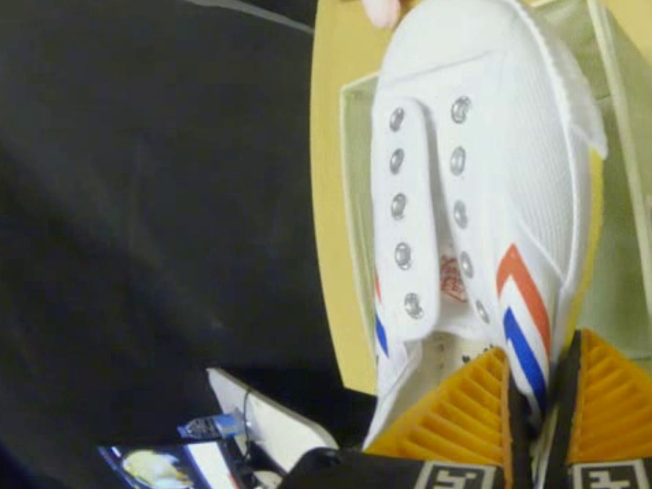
[INFO] depth reading for the point at <225, 67>: 931 mm
[INFO] depth reading for the point at <302, 200>: 1144 mm
[INFO] depth reading for the point at <474, 434>: 95 mm
[INFO] depth reading for the point at <355, 360>: 592 mm
[INFO] depth reading for the point at <251, 173>: 1056 mm
[INFO] depth reading for the point at <263, 200>: 1095 mm
[INFO] depth of the point at <292, 171>: 1108 mm
